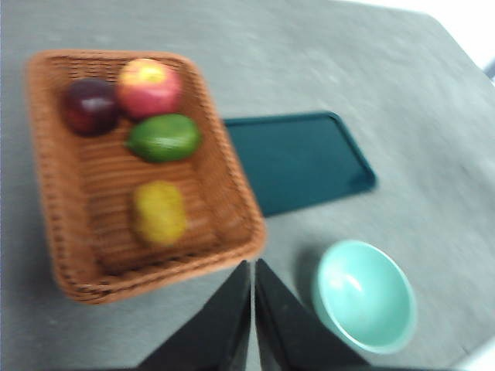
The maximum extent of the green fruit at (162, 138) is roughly 8.4cm.
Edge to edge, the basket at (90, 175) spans 19.7cm.
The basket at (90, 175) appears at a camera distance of 38.9cm.
